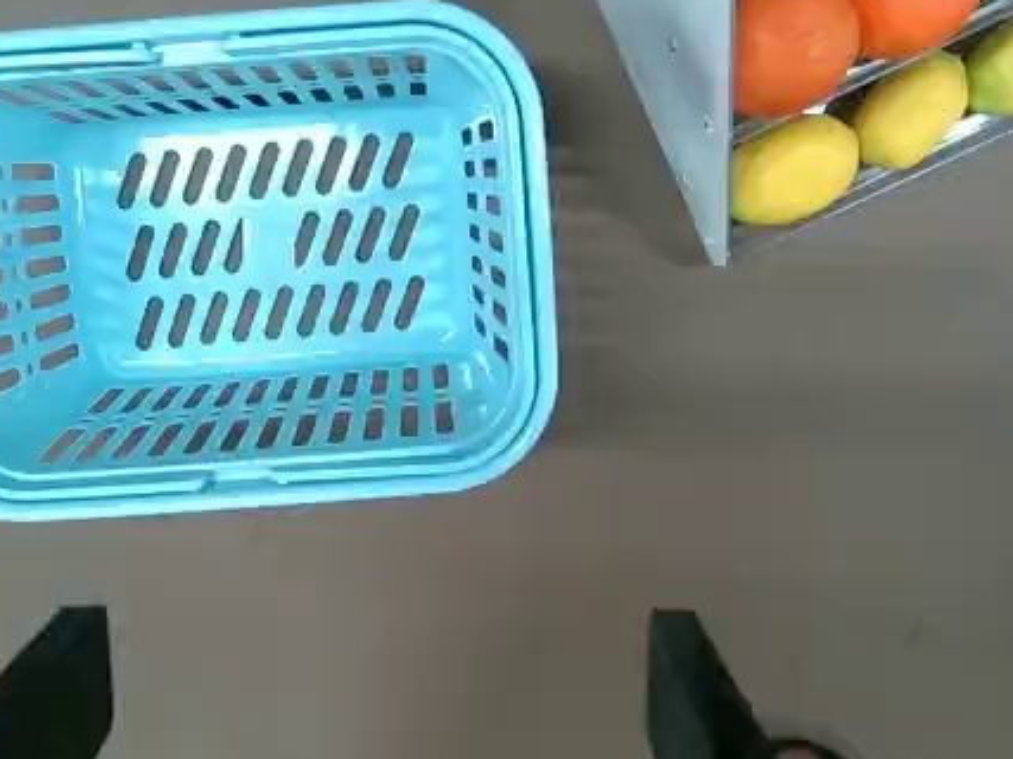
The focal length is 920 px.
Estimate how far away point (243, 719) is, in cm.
65.7
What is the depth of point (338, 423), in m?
0.510
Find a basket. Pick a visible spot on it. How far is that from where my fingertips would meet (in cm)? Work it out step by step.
Where the fingertips would meet: at (384, 624), depth ≈ 15.6 cm
Basket: at (205, 264), depth ≈ 61.5 cm
Ahead = object depth - fingertip depth = 61.5 - 15.6 = 45.9 cm
Right of the fingertips ≈ -14.4 cm
Down from the fingertips ≈ -9.2 cm
Distance = sqrt(ahead^2 + right^2 + down^2) = sqrt(45.9^2 + (-14.4)^2 + (-9.2)^2) = 49.0 cm
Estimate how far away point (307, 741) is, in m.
0.660
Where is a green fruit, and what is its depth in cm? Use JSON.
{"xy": [916, 105], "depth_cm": 54.1}
